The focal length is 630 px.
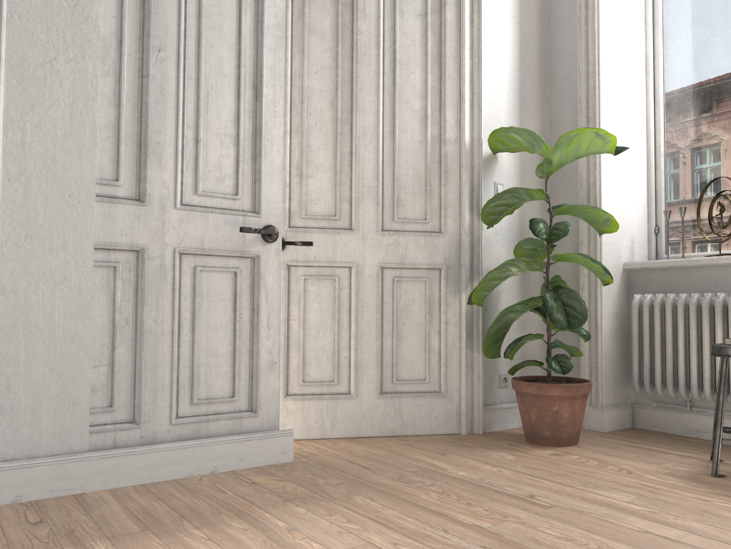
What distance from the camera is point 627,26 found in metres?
3.75

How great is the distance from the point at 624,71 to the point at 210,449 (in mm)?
3091

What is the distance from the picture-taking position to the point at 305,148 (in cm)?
327

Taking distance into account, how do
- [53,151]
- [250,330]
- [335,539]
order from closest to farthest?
[335,539] → [53,151] → [250,330]

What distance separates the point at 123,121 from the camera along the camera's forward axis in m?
2.44

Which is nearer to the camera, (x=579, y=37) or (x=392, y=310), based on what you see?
(x=392, y=310)

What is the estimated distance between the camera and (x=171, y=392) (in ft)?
8.19

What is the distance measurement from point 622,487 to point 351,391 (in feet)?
4.54

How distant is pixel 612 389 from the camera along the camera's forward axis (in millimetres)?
3540

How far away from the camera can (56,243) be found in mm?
2260

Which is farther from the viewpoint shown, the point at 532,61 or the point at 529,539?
the point at 532,61

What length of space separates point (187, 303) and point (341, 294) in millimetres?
939

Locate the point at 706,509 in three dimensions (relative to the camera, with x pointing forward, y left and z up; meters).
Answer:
(2.12, -1.14, -0.77)

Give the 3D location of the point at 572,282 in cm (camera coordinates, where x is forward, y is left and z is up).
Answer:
(368, -120, -2)

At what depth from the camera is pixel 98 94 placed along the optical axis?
2.40 m

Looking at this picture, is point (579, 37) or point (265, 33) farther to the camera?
point (579, 37)

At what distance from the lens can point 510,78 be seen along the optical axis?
145 inches

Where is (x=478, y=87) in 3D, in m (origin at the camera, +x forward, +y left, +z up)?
(3.48, -0.62, 1.06)

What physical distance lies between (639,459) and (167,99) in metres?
2.54

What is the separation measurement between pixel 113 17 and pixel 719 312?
3009 millimetres

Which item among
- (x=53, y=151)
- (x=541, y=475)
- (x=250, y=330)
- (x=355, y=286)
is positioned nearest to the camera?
(x=53, y=151)

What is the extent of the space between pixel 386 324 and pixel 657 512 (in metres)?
1.61

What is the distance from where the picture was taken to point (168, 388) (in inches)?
98.1
